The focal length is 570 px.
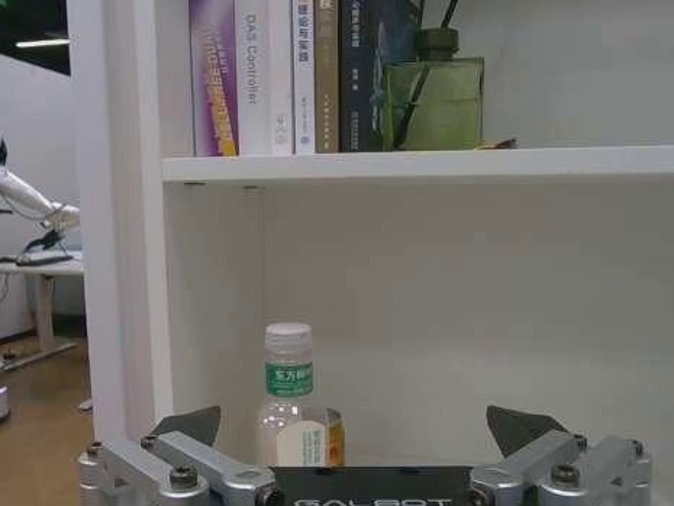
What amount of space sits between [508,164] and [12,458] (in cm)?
259.3

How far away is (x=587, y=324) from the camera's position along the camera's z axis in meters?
0.631

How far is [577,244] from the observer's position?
24.66 inches

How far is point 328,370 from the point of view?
699 mm

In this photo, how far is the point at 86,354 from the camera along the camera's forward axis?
12.820 ft

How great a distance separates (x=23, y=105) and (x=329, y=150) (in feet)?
15.803

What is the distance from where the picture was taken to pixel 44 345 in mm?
3866

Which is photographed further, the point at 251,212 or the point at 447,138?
the point at 251,212

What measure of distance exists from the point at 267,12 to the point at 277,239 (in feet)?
0.916

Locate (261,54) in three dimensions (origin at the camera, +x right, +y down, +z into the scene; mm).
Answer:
(-65, -171, 498)

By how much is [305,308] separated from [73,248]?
2.871m

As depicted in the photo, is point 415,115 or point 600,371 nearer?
point 415,115

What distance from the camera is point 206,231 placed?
545mm

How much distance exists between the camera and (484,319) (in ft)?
2.148

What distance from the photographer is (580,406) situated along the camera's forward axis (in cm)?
64.0

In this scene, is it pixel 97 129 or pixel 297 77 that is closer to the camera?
pixel 297 77

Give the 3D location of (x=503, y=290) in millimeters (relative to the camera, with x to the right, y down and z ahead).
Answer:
(188, 43, 648)

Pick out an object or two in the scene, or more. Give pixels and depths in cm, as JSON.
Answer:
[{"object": "bottle", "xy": [289, 416], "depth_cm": 47.1}]
